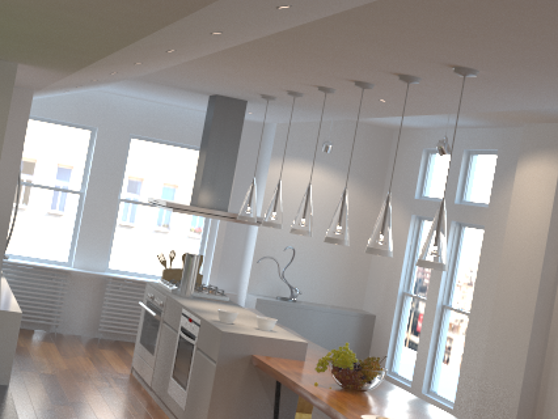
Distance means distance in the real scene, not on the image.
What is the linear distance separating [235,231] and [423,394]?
2.99 m

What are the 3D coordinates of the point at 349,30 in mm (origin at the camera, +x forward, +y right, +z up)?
(5102, 310, 789)

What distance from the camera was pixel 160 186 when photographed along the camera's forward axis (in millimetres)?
12560

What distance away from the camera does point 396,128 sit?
12298mm

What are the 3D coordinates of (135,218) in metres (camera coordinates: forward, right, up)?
(12.47, -1.51, -0.09)

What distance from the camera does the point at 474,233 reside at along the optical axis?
10495mm

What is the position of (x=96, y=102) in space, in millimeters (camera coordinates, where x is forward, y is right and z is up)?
(12189, -1882, 1108)

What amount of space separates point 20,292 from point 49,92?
8.82ft

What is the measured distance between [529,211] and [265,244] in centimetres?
380

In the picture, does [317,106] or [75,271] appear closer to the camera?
[317,106]

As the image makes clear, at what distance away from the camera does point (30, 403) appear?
334 inches

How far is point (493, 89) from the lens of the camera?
6196 millimetres

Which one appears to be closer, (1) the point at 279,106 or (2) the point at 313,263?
(1) the point at 279,106

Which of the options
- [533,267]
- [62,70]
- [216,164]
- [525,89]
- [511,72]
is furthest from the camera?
[216,164]

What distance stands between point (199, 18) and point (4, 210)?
585 centimetres

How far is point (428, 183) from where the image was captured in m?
11.6

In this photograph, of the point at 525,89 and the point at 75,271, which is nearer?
the point at 525,89

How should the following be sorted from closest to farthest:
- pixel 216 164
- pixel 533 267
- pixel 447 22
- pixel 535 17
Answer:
pixel 535 17
pixel 447 22
pixel 533 267
pixel 216 164

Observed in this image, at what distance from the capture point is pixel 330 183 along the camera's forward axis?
40.6ft

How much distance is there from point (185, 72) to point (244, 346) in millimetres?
2061

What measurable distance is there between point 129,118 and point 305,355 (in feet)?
16.9

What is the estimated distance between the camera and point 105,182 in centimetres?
1226

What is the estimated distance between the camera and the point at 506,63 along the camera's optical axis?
5.20m
